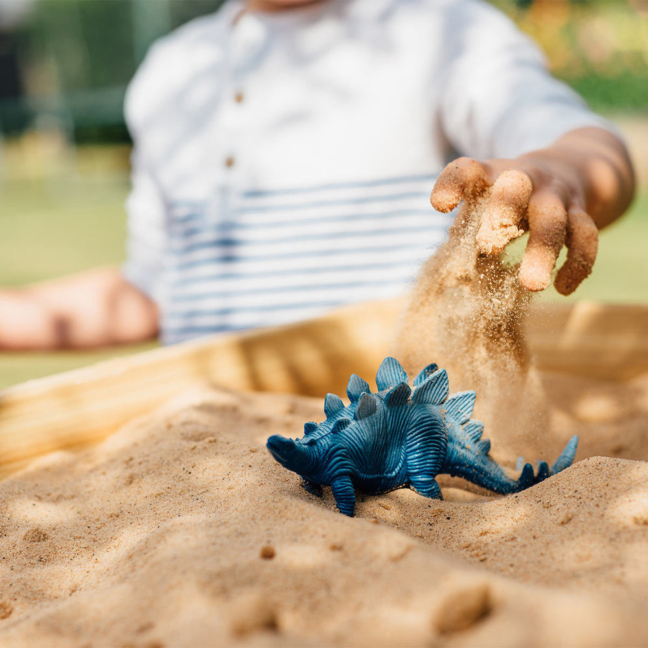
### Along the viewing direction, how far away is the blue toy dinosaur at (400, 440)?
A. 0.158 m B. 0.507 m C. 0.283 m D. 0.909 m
B. 0.507 m

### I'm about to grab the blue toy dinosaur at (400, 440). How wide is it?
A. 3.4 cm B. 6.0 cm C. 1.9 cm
B. 6.0 cm

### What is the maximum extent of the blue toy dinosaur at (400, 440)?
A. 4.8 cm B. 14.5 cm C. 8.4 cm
B. 14.5 cm

